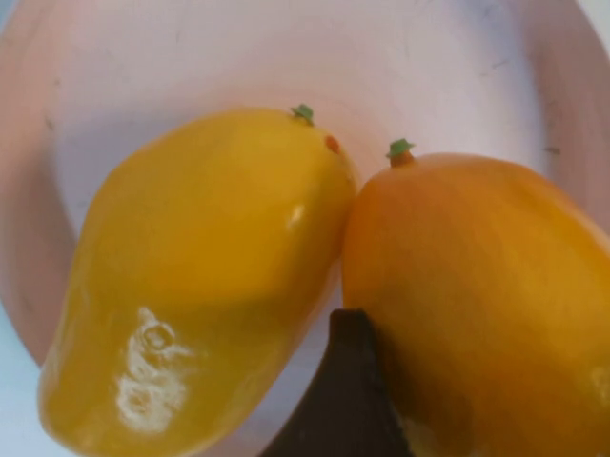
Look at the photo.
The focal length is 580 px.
what depth is the spot at (44,411) at
(in cm) No need to be exact. Number only. 14
Which is the more faraway one, the spot at (337,134) or the spot at (323,244)? spot at (337,134)
Which is farther out, the spot at (428,429) or the spot at (289,270)? spot at (289,270)
Distance of the spot at (356,307) from the lens in cm? No need to be exact. Number only. 12
Camera distance of the spot at (485,268) in cm? No need to be exact. Number only. 9
